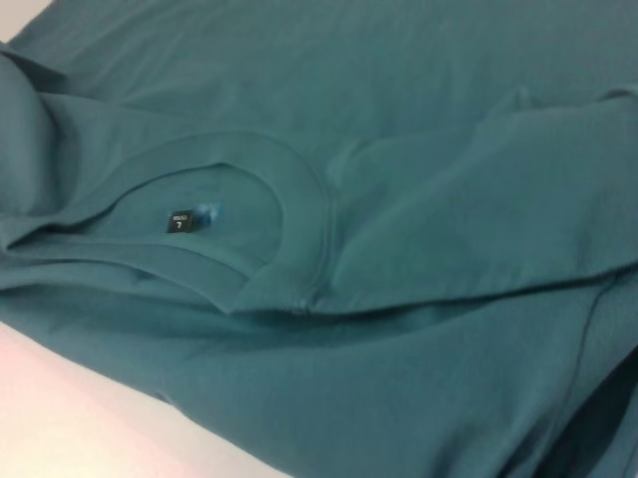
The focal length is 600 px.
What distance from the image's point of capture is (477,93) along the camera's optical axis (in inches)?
12.41

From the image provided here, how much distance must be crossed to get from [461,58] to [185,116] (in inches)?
6.78

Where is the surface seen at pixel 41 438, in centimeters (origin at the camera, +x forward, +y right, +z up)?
(27.5, -12.8, -8.9)

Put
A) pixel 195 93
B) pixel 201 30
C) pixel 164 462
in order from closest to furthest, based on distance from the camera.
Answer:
pixel 164 462 → pixel 195 93 → pixel 201 30

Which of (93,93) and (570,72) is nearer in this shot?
(570,72)

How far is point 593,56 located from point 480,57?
0.185ft

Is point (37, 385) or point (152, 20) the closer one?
point (37, 385)

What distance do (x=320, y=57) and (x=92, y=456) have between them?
10.13 inches

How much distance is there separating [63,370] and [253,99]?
18.9 centimetres

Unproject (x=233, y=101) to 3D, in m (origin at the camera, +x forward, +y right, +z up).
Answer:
(0.379, -0.057, 0.088)

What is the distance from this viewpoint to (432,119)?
31.4 cm

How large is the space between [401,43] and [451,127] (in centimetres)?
9.1

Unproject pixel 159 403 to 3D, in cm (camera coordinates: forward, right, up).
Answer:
(26.6, -7.2, -7.1)

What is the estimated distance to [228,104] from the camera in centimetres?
38.0

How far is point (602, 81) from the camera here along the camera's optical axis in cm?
29.2

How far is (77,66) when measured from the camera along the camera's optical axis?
473 millimetres

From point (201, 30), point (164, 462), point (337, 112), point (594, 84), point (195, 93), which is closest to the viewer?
point (164, 462)

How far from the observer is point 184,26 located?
0.460m

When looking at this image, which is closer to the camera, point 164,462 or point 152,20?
point 164,462

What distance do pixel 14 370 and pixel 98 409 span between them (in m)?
0.063

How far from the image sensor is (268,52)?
0.401 meters

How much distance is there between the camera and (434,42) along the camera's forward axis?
13.85 inches

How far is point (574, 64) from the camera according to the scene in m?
0.304
